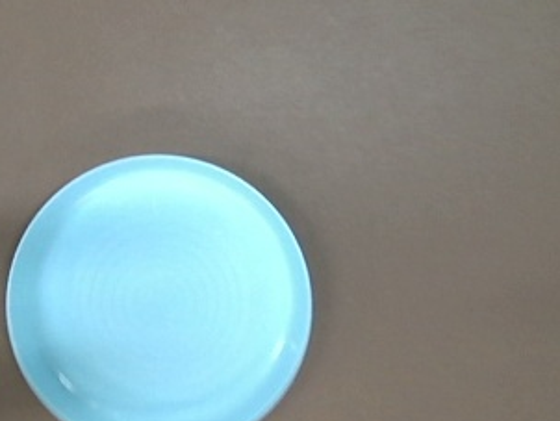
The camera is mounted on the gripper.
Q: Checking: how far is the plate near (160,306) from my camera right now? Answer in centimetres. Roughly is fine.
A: The depth is 44 cm.
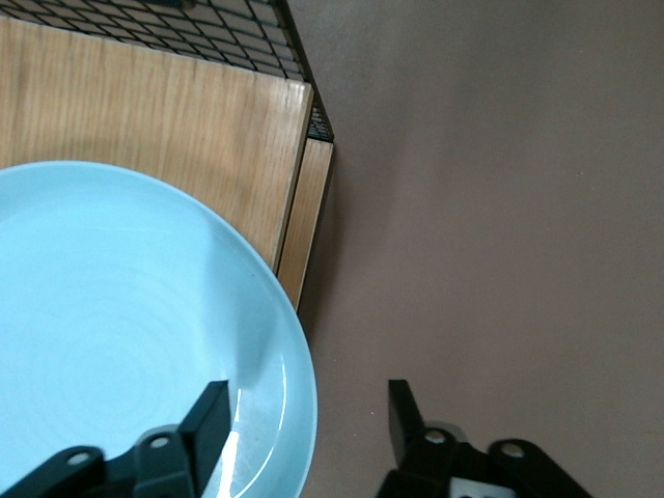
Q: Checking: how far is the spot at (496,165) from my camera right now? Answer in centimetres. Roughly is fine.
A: The depth is 31 cm.
